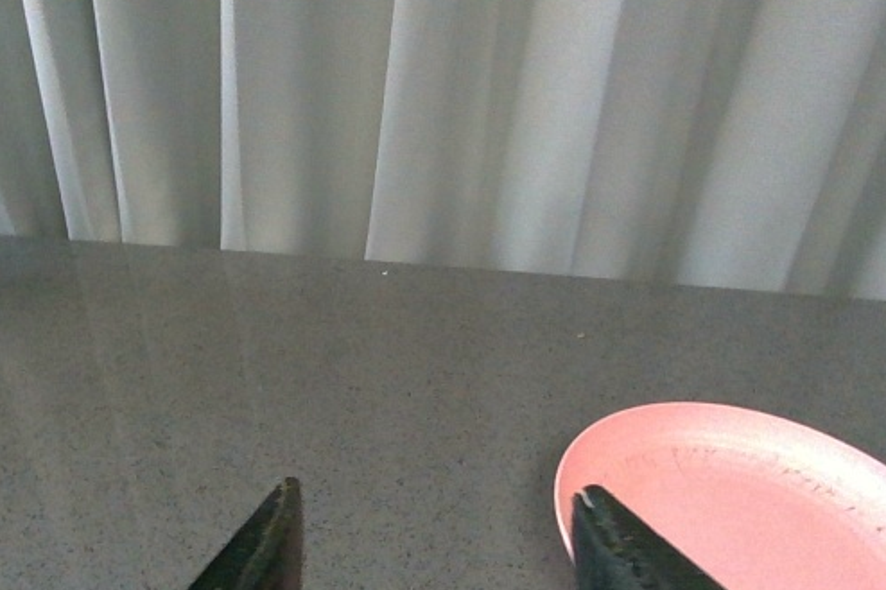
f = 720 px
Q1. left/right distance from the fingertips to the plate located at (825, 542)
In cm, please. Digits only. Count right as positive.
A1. +26.0

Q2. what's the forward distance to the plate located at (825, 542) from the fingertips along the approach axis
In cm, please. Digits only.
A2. 22.8

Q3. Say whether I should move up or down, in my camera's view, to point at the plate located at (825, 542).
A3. down

